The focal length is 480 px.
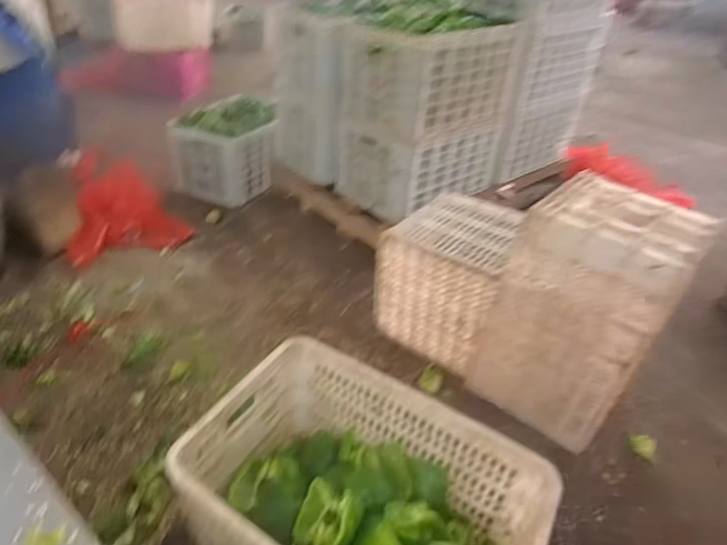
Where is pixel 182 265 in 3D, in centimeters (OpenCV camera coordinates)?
(-57.4, -2.2, 149.1)

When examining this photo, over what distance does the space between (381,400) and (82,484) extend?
61.5 cm

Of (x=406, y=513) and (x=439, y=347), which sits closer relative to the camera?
(x=406, y=513)

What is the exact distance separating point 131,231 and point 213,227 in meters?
0.27

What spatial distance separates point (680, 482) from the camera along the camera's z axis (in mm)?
1095

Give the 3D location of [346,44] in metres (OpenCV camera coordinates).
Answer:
(-0.054, -0.707, 1.500)

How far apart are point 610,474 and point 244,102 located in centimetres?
179.3

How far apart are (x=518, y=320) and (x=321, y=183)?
0.92m

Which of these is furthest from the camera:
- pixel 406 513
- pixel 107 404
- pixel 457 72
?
pixel 457 72

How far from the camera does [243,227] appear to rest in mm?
1708

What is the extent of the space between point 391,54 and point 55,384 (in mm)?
1252

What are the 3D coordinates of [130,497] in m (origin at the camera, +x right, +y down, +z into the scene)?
(-0.455, 0.440, 0.910)

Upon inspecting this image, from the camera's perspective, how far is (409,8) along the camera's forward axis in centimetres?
172.7

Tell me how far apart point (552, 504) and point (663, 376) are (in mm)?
1037

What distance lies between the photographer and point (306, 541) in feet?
2.42

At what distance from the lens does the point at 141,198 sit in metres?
1.76

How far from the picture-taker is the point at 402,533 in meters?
0.76

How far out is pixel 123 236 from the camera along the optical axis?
1.56 meters

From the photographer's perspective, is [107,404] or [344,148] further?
[344,148]

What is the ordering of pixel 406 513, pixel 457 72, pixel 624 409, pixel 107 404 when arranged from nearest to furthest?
pixel 406 513 < pixel 107 404 < pixel 624 409 < pixel 457 72

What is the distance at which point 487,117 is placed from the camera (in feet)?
5.41

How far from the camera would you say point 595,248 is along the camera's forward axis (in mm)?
912
